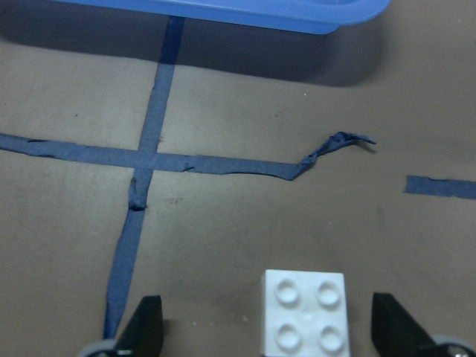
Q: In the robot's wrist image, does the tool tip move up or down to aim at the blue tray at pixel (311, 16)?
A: Up
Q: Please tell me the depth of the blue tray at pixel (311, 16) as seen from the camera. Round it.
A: 7 in
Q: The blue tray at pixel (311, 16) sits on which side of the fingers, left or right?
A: Right
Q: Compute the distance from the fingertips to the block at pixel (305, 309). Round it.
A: 1 in
